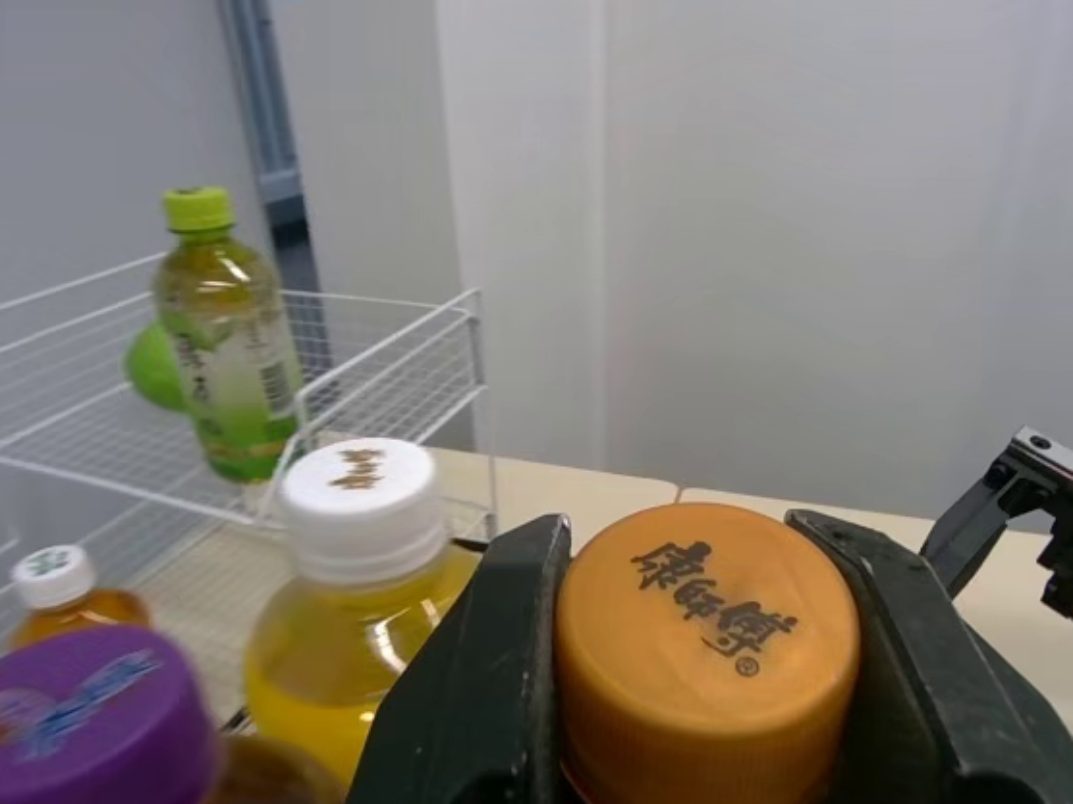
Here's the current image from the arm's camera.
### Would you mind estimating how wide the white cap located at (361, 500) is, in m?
It's about 0.029 meters across.

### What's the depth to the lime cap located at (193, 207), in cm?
The camera is 36.4 centimeters from the lime cap located at (193, 207).

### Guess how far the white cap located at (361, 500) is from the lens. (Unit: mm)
144 millimeters from the camera.

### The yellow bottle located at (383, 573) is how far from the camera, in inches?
Estimated at 5.8 inches.

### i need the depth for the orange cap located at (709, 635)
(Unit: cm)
About 7.1 centimeters from the camera.

